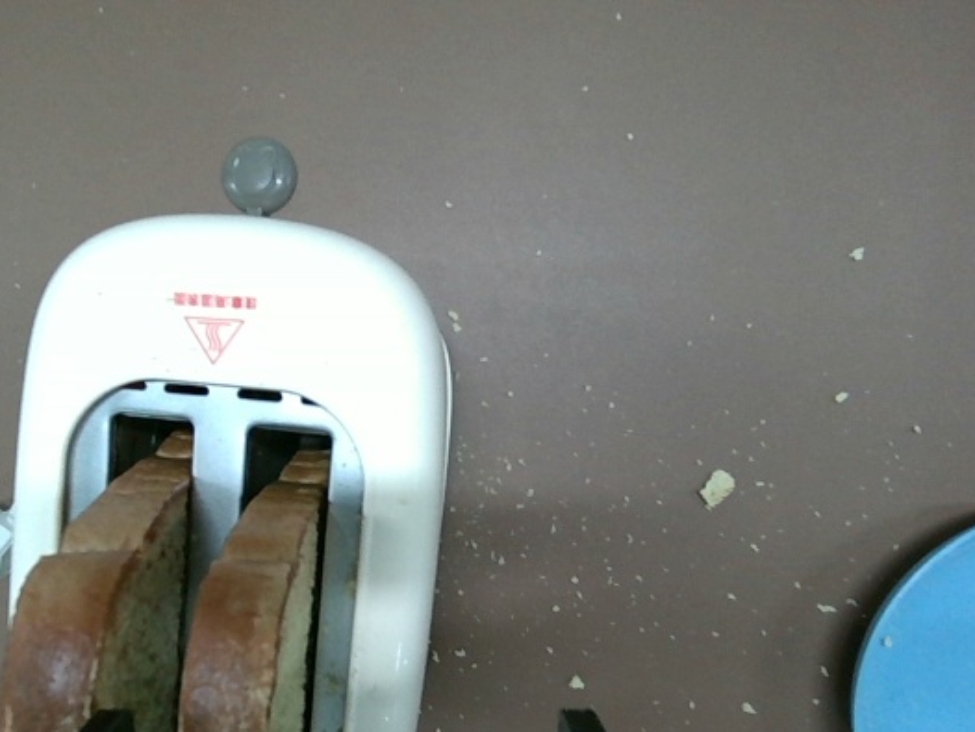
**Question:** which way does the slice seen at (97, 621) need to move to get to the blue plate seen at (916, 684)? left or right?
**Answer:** right

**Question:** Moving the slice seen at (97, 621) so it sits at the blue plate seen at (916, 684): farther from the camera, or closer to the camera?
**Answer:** farther

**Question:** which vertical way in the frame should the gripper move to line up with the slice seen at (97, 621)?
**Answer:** up

